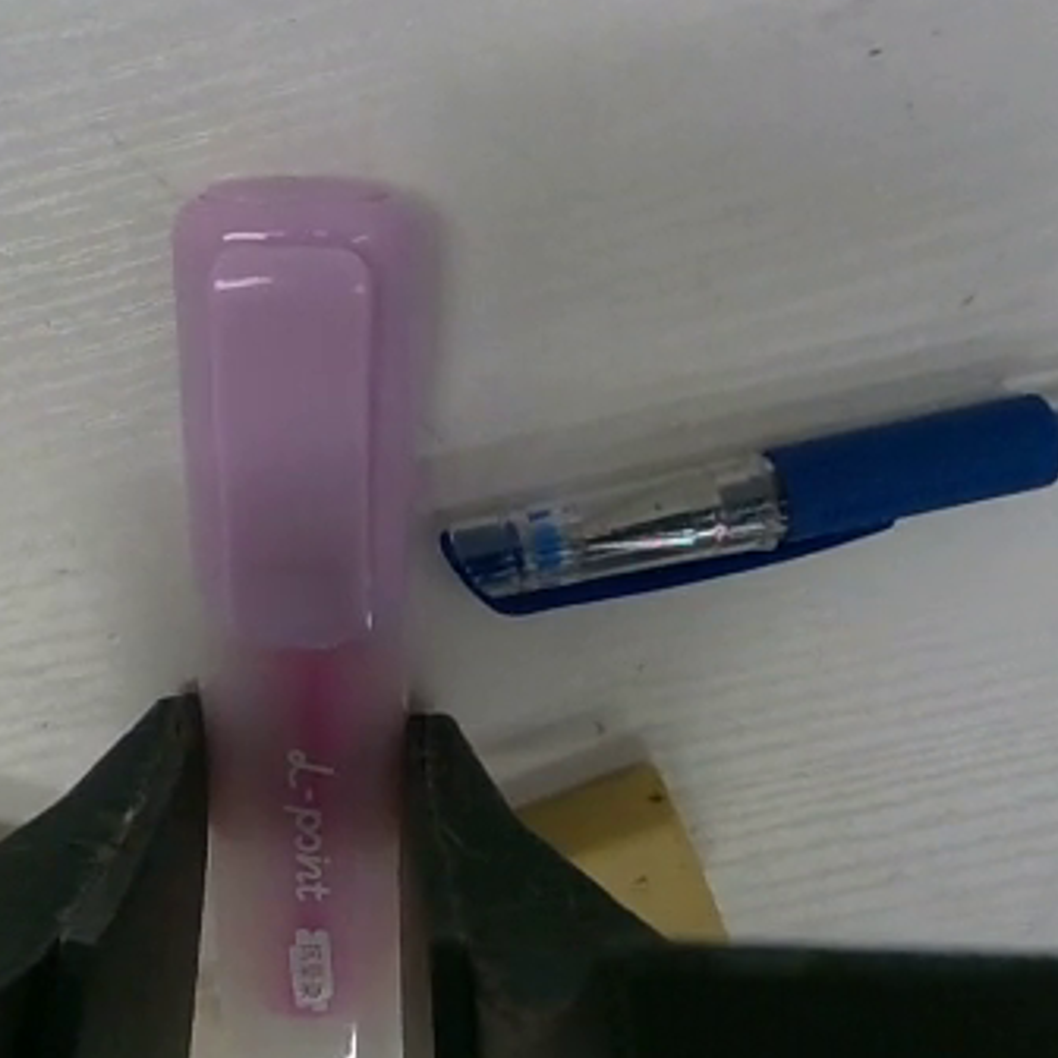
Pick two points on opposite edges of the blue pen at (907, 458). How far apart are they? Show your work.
Physical span ≈ 1.0 cm
Edges: (899, 419), (920, 511)
Span in the image = √((920 - 899)² + (511 - 419)²) = 94 px
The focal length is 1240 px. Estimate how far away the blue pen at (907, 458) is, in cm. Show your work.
Distance from the camera = focal length × physical span / span in the image = 1240 × 1.0 / 94 = 13.2 cm
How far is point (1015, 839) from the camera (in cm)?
16.0
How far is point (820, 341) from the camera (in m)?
0.13
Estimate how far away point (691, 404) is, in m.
0.13
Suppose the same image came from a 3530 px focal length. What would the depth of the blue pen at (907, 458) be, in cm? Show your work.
Distance from the camera = focal length × physical span / span in the image = 3530 × 1.0 / 94 = 37.6 cm
